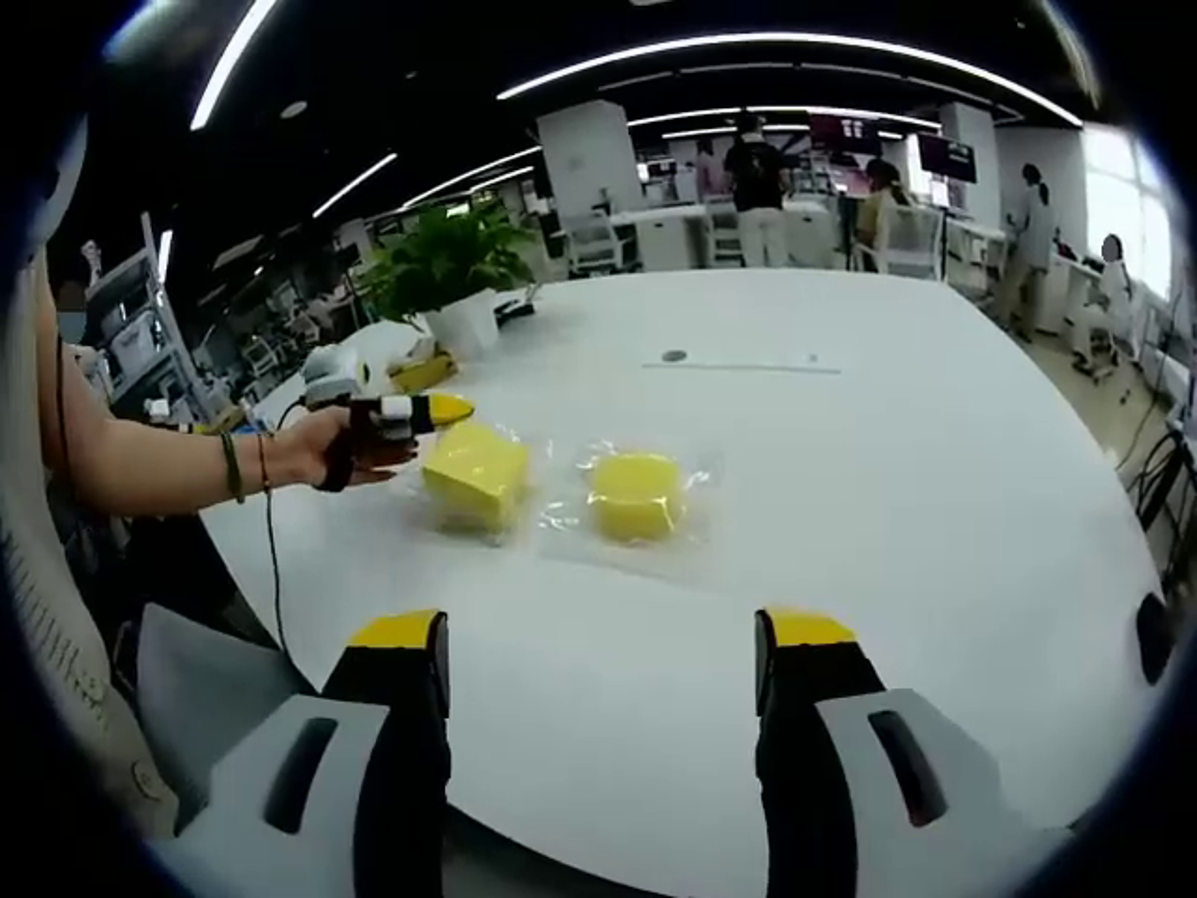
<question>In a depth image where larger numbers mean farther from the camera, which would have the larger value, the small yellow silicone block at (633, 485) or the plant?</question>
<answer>the plant</answer>
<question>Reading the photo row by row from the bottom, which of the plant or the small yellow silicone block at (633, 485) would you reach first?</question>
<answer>the small yellow silicone block</answer>
